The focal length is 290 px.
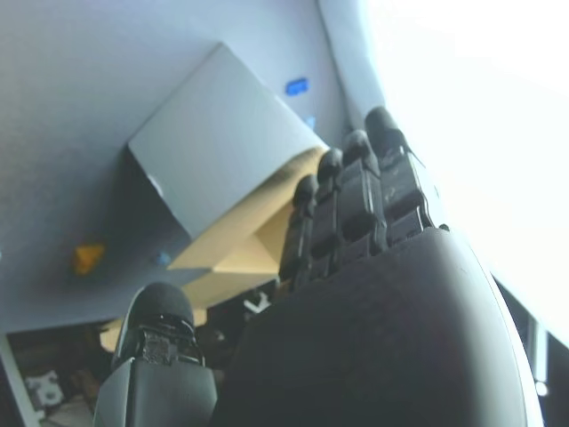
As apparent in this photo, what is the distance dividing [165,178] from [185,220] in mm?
49

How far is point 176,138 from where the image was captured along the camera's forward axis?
27.9 cm

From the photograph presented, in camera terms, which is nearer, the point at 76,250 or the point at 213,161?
the point at 213,161

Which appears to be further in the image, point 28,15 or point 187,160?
point 187,160

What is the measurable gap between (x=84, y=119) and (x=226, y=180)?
0.14 meters

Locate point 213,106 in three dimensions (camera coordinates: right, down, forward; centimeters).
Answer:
(-8.4, -11.2, 27.2)

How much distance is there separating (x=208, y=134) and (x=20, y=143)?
15.2 centimetres

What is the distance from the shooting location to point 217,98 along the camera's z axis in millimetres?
272

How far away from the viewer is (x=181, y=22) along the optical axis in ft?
0.81

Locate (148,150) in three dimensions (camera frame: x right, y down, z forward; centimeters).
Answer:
(-15.4, -7.5, 28.8)

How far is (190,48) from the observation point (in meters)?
0.27

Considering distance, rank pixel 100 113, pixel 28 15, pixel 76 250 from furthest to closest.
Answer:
pixel 76 250
pixel 100 113
pixel 28 15

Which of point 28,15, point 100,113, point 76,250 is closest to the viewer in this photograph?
point 28,15

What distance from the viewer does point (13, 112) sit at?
0.712 ft

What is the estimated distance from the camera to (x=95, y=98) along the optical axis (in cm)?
24.9

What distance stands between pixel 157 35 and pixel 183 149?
9.4 centimetres

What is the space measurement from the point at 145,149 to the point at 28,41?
4.49 inches

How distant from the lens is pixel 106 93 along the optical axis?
252 millimetres

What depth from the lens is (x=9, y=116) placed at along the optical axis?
217 millimetres

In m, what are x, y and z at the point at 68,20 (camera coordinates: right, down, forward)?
(-0.165, -0.144, 0.197)

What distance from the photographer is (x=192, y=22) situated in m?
0.25

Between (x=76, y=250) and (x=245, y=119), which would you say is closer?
(x=245, y=119)

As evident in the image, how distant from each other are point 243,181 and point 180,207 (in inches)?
2.55
